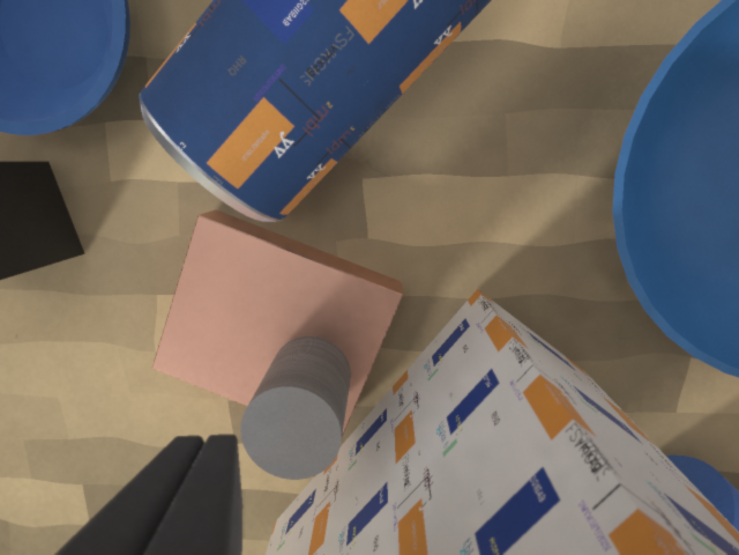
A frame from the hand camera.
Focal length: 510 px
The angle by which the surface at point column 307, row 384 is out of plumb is 1 deg.
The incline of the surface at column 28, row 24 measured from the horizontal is 0 deg.
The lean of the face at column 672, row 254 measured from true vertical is 54 deg.
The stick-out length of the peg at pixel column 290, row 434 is 0.049 m.
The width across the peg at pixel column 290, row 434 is 0.034 m.
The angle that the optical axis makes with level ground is 77 deg.
